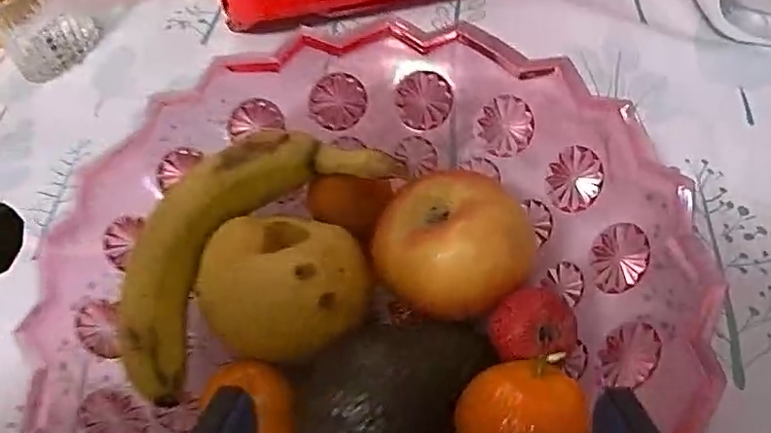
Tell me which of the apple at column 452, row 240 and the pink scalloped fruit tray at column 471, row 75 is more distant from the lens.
The pink scalloped fruit tray is the farther one.
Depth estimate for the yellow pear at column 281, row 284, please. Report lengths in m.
0.216m, roughly.
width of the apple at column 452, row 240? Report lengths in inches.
My estimate is 2.3in.
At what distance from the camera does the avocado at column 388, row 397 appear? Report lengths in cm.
I'd estimate 20.1cm.
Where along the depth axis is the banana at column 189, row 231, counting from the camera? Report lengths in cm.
23.8cm.
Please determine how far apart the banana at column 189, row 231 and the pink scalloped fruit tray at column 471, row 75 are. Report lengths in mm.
That's roughly 148mm.
